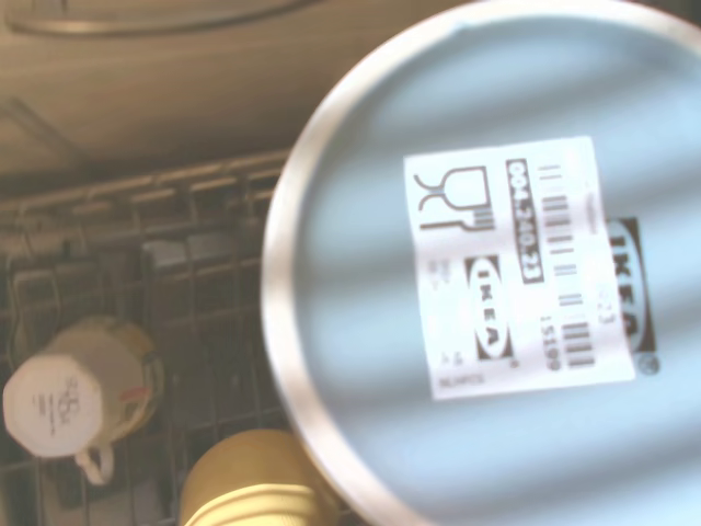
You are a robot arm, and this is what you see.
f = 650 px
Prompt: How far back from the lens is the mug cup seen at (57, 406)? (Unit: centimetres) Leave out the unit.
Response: 37.8

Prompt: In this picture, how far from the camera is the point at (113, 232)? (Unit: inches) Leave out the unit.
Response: 18.2

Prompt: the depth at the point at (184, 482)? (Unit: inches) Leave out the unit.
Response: 18.5

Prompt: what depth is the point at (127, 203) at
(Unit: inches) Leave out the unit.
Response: 18.3

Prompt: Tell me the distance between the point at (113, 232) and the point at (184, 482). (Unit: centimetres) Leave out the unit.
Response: 18.3

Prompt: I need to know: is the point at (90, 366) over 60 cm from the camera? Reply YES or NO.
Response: NO.

